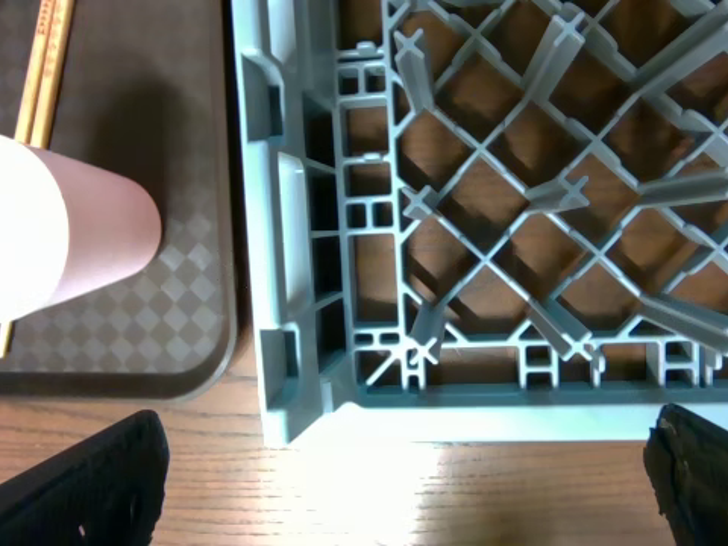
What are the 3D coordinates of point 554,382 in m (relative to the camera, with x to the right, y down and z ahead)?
(0.096, 0.055, 0.241)

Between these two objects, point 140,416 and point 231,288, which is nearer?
point 140,416

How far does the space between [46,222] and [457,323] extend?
192mm

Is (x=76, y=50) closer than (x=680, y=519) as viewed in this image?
No

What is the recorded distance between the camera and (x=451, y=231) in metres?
0.25

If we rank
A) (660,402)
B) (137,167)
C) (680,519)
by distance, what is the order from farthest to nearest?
(137,167)
(660,402)
(680,519)

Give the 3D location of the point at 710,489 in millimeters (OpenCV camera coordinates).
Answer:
(53, 33, 71)

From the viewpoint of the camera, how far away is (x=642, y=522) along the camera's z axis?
254 mm

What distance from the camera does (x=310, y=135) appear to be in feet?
0.77

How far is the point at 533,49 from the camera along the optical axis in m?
0.24

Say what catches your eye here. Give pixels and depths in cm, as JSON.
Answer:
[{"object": "pink-inside cup", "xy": [25, 228], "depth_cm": 20.4}]

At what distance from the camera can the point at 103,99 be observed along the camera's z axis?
28.5 cm

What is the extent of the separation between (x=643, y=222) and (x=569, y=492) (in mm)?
150

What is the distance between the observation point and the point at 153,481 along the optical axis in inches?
3.78

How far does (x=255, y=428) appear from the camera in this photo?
0.952ft

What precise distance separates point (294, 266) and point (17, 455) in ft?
0.84

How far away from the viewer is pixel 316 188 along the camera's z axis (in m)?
0.24

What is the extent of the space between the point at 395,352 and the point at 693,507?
0.18 m
